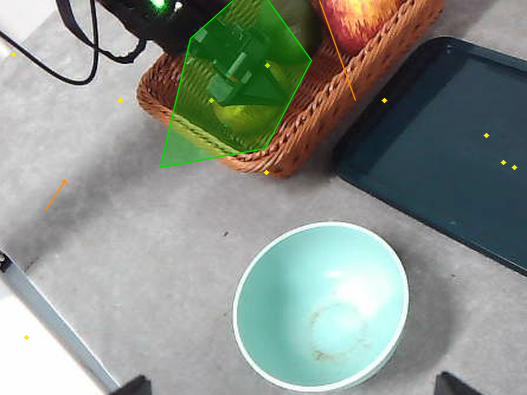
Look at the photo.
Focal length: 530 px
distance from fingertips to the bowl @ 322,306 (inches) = 11.2
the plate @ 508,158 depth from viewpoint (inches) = 16.1
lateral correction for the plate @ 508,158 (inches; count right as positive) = 6.5
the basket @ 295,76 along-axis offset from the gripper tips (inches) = 17.4
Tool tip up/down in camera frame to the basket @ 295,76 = up
